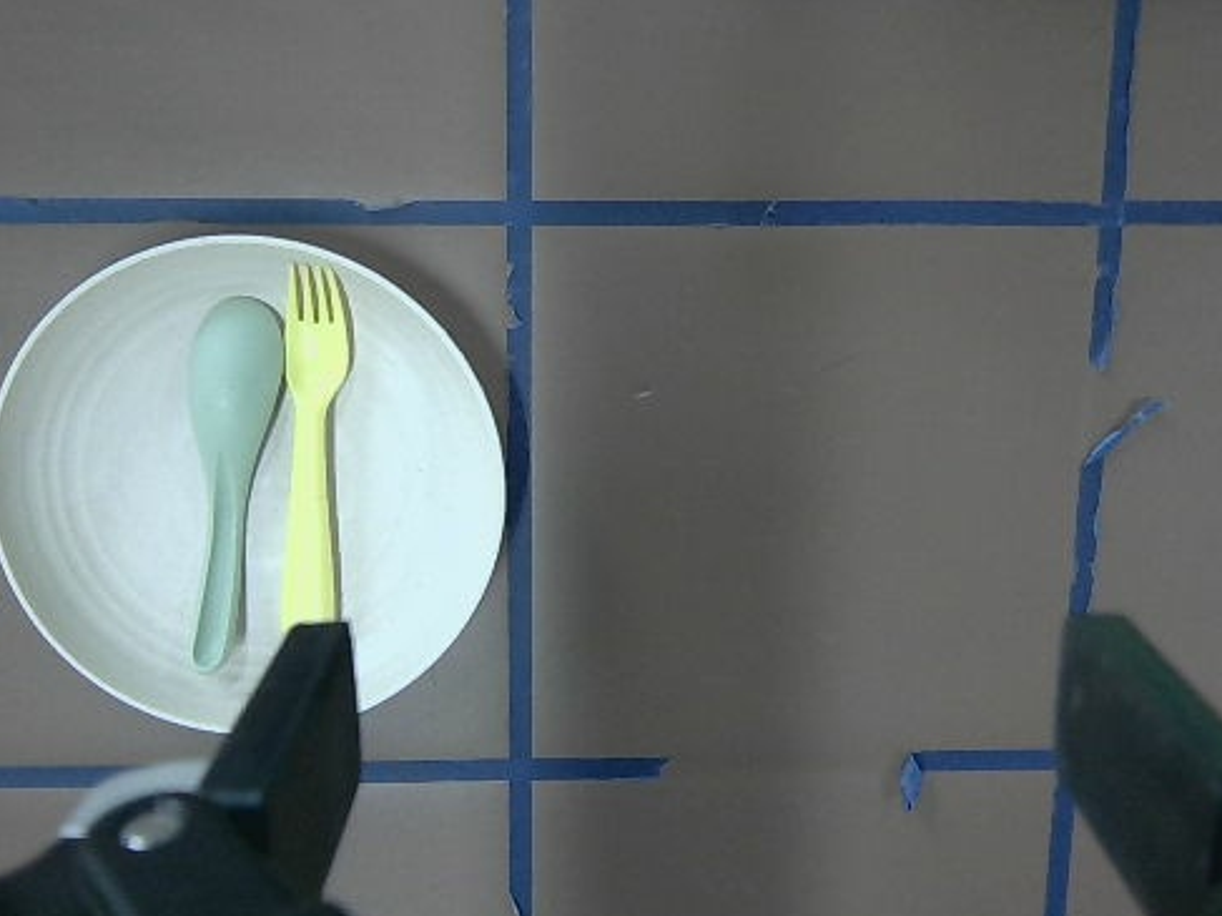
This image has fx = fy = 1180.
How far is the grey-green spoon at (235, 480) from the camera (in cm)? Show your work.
Real size: about 14.2 cm
Opposite edges: (235, 297), (235, 641)
Apparent size = 641 - 297 = 344 px
Distance = focal length * real size / apparent size = 1180 * 14.2 / 344 = 48.7 cm
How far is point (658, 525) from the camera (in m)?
0.484
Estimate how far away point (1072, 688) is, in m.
0.140
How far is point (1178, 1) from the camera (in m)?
0.455
